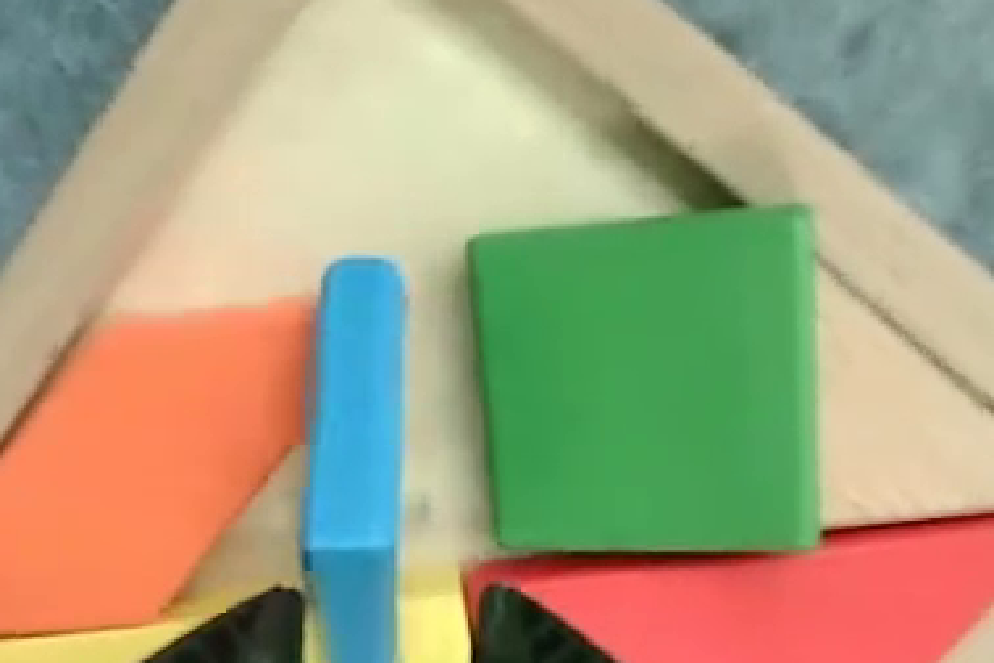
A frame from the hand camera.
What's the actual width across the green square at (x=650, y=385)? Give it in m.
0.035 m

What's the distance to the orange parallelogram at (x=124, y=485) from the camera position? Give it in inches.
5.3 in

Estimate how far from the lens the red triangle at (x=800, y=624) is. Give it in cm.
13.5 cm

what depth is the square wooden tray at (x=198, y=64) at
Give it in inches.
4.9 in

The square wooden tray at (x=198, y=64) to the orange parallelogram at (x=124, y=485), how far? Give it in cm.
4.7 cm

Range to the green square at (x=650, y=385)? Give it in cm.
12.5 cm

